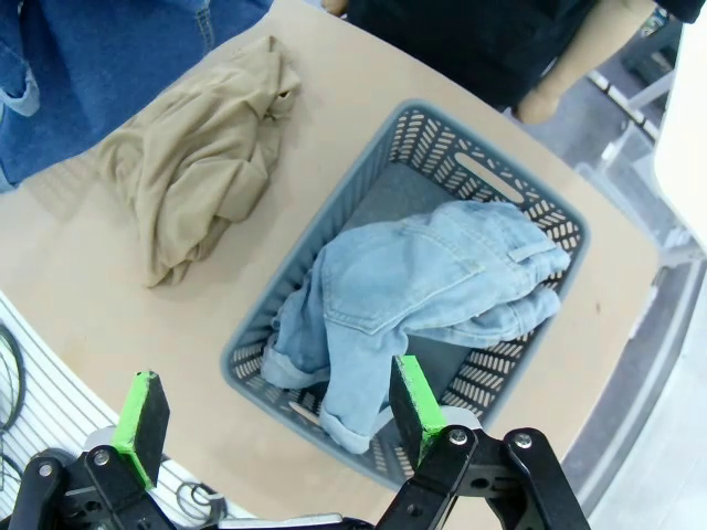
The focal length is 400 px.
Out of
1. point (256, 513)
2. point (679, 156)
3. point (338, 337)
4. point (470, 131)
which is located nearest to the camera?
point (338, 337)

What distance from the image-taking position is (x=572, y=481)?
129.9cm

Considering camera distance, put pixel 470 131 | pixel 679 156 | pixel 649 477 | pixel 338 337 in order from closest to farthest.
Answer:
pixel 338 337 < pixel 470 131 < pixel 679 156 < pixel 649 477

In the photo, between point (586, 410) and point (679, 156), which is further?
point (679, 156)

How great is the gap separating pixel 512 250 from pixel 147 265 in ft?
1.191

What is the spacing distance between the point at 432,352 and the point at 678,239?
163.7 cm

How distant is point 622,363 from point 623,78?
1.356 m

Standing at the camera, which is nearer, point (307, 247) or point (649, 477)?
point (307, 247)

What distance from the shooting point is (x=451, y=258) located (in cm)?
30.8

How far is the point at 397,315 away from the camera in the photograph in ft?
0.949

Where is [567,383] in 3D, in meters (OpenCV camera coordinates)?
(0.270, 0.140, 0.443)

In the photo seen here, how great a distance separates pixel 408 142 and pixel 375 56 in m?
0.162

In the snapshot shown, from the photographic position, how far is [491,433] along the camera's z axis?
43.3 centimetres

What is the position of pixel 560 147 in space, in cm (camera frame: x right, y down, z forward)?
(84.6, -51.3, 142.8)

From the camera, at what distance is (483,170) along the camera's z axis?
0.375 m

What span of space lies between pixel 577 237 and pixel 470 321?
0.143 m

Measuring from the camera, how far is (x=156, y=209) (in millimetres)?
375

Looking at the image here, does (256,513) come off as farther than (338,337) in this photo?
Yes

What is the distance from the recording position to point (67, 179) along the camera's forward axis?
442mm

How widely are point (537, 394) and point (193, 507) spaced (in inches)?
21.43

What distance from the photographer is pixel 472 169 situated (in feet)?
1.259

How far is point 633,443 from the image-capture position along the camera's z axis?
4.120ft

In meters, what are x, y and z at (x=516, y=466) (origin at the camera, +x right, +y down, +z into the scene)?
(0.041, 0.048, 0.086)
